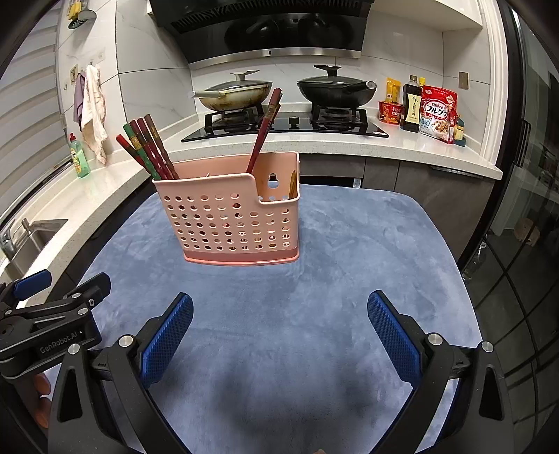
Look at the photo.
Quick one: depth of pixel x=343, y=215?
0.401 m
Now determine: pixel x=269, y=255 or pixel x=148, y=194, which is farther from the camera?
pixel x=148, y=194
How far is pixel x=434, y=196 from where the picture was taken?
0.646 m
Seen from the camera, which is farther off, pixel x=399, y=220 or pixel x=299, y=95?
pixel x=299, y=95
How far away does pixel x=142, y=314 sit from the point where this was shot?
0.246 m
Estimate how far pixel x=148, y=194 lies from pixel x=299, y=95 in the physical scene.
0.892 m
